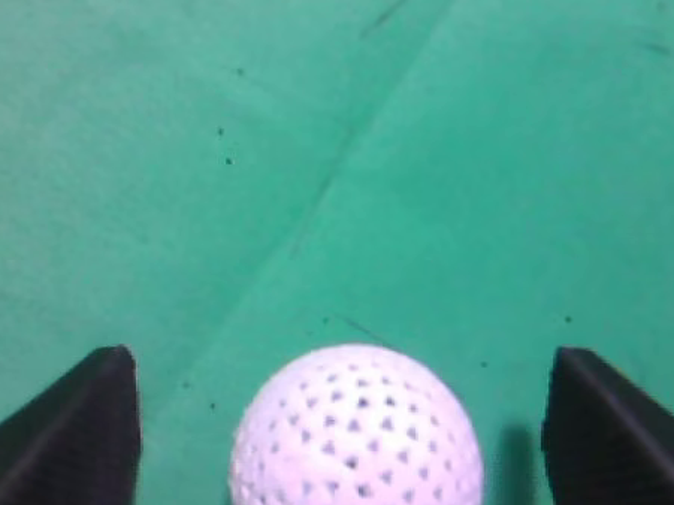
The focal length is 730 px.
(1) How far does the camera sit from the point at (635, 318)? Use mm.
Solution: 153
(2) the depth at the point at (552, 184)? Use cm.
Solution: 14.8
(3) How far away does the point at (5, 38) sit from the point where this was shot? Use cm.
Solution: 12.6
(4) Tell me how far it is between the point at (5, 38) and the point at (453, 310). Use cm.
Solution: 9.5
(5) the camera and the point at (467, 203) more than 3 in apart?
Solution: yes
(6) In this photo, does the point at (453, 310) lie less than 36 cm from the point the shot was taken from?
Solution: yes
